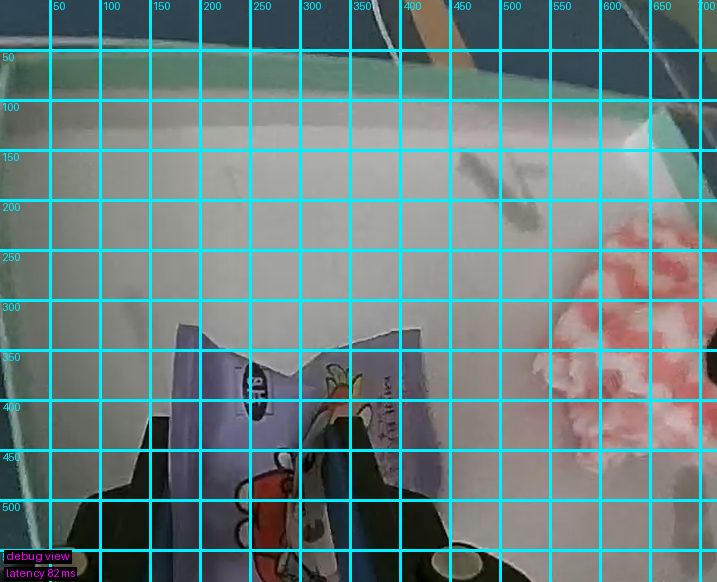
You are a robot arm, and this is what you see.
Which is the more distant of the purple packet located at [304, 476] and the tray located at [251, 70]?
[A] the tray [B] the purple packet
A

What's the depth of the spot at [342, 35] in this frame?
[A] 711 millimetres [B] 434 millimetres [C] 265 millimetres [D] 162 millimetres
C

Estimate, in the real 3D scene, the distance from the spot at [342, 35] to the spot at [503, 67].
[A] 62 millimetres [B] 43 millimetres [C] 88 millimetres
C

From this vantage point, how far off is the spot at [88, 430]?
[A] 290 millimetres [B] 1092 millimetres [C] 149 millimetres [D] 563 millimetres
C

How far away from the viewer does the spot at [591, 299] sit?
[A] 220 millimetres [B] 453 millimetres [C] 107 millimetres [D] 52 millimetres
A

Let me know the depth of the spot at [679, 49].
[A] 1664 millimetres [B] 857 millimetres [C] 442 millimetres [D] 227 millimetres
C

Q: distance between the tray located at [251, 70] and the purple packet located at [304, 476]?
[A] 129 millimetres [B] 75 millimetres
A

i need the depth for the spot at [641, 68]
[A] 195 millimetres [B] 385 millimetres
B

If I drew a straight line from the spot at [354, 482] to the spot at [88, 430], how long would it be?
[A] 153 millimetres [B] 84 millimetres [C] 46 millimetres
B

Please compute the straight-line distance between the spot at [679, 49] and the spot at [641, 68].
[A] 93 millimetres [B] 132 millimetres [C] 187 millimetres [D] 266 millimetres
A

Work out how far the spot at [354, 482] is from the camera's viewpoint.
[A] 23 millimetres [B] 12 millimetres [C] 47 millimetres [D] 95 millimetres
D

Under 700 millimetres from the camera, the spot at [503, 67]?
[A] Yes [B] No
A

